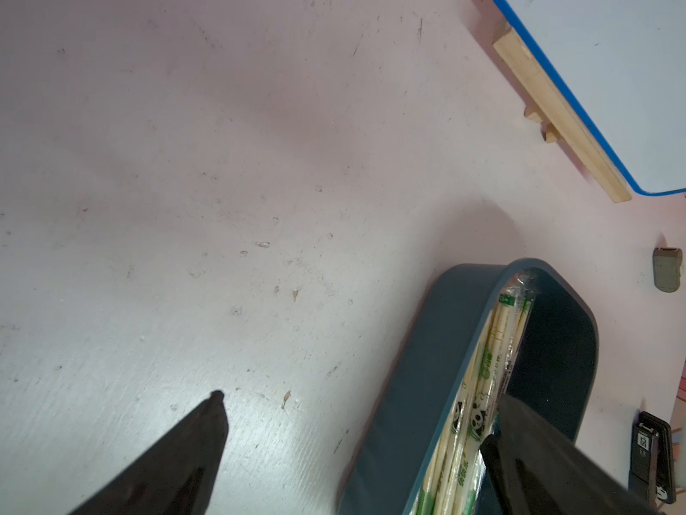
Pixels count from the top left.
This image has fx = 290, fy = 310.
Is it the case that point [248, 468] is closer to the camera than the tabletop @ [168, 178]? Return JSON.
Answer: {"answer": false}
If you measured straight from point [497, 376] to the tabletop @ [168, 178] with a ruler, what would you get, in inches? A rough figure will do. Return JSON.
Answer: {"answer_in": 10}
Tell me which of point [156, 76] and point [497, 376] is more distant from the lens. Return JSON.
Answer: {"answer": "point [497, 376]"}
